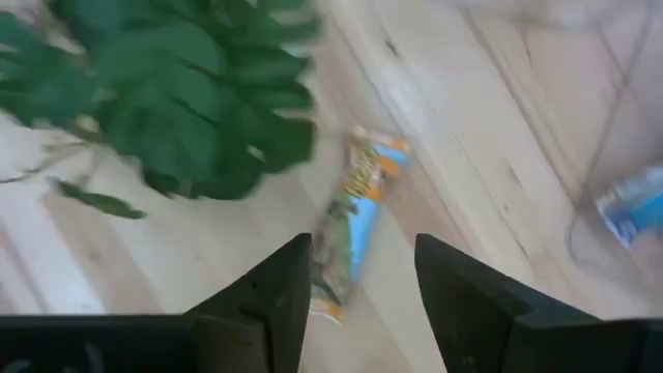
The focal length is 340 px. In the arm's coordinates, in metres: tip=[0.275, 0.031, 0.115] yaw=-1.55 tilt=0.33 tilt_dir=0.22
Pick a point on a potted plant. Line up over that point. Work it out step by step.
Potted plant: at (173, 88)
Spot straight below the gripper: (361, 210)
Gap right in the picture ≈ -0.064 m
Gap up in the picture ≈ 0.052 m
Picture right, in the arm's axes = (cos(yaw), sin(yaw)) = (cos(-1.55), sin(-1.55)) = (0.021, -1.000)
Picture up, in the arm's axes = (-sin(yaw), cos(yaw)) = (1.000, 0.021)
Move = gap right · picture right + gap up · picture up = -0.064 · (0.021, -1.000) + 0.052 · (1.000, 0.021) = (0.051, 0.065) m
Target = tip + move = (0.275, 0.031) + (0.051, 0.065) = (0.326, 0.096) m
Distance to move = √(0.051² + 0.065²) = 0.083 m
Lined up already (within 0.02 m)? 0.083 ≥ 0.02, so no
